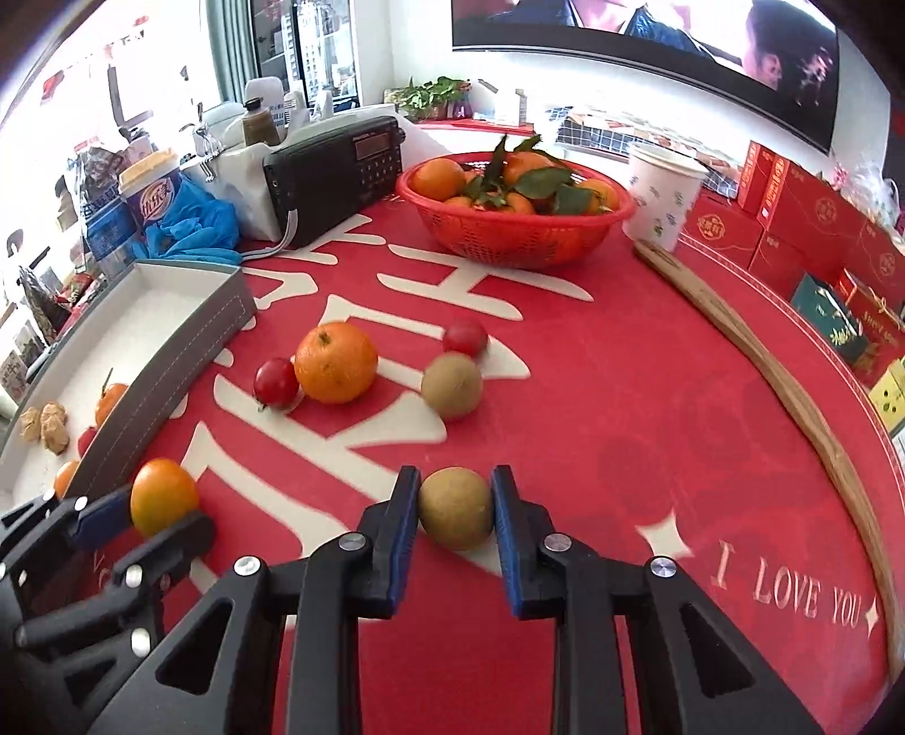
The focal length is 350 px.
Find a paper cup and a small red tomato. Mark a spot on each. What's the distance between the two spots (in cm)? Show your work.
Paper cup: at (664, 185), depth ≈ 19.9 cm
Small red tomato: at (466, 338), depth ≈ 16.1 cm
Gap across the image ≈ 20.4 cm
Depth gap = 19.9 − 16.1 = 3.8 cm
Distance = √(gap across the image² + depth gap²) = √(20.4² + 3.8²) = 20.8 cm
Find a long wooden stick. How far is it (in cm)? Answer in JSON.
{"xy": [724, 317], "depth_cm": 18.0}
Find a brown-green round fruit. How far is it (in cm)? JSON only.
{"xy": [453, 498], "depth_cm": 10.2}
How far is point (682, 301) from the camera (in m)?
0.202
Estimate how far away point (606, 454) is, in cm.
13.4
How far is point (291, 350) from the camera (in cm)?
17.9
